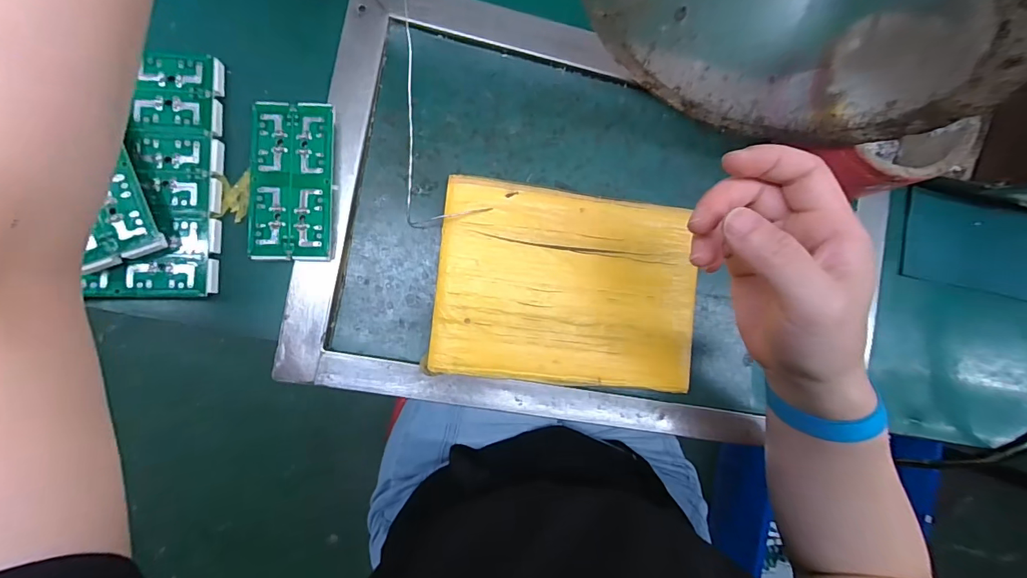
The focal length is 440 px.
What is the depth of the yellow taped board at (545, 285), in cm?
32.7
